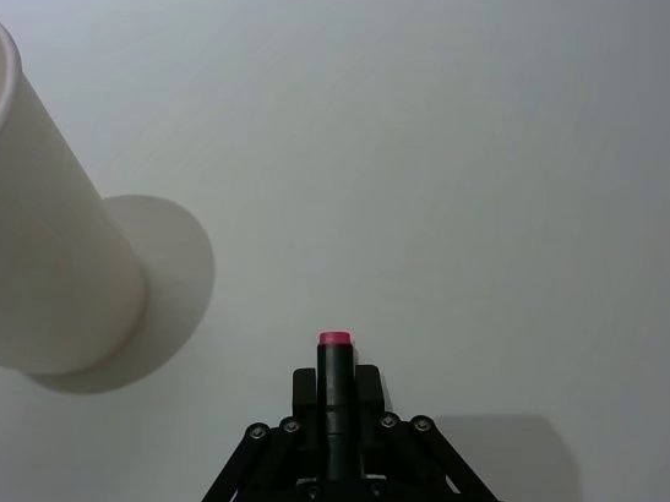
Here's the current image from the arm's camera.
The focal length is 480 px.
Locate the red-tipped pen and estimate the distance from the camera (inches).
Answer: x=335, y=353, 6 in
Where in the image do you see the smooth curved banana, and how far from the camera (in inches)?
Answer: I can't see the smooth curved banana here.
